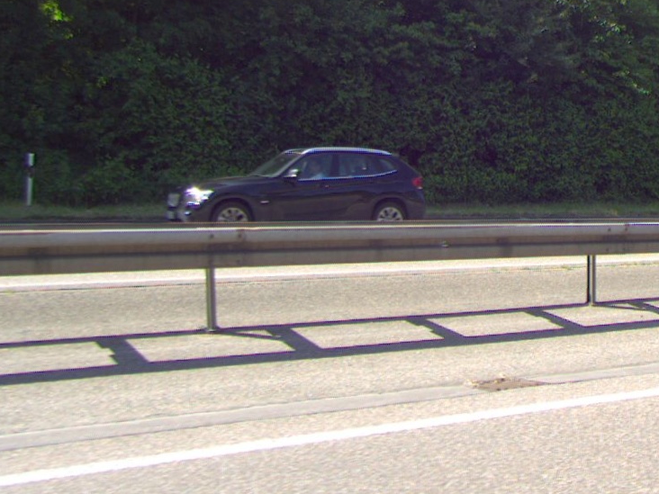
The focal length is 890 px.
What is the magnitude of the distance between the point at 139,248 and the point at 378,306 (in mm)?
2442

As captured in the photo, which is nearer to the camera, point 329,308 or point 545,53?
point 329,308

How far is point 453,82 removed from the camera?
83.8ft

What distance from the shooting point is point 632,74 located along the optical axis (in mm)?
27457

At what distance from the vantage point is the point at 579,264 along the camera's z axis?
35.2 ft

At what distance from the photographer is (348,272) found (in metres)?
9.83

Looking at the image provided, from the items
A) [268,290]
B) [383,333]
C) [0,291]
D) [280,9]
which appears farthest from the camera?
[280,9]

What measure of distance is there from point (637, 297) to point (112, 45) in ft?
57.2

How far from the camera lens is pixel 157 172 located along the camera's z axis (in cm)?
2209

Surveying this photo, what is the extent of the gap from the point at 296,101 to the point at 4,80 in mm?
7043

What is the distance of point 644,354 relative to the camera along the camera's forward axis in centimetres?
736

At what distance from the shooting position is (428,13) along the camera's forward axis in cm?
2643

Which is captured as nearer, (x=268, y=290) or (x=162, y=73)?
(x=268, y=290)

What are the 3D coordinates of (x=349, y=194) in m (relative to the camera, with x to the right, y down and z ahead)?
(0.38, -0.87, 15.43)

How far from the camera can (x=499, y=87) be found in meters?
25.7

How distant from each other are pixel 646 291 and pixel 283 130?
15888 millimetres

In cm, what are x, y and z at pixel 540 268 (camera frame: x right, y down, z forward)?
(253, 26, 1045)

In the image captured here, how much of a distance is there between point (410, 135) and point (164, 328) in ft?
60.6

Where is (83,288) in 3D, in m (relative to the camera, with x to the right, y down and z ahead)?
(-2.21, 0.34, 8.60)

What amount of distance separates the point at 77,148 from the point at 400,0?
10.2 metres

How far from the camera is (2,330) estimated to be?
7288 mm

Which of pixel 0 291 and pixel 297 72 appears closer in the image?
pixel 0 291

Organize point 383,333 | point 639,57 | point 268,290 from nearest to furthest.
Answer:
point 383,333 → point 268,290 → point 639,57
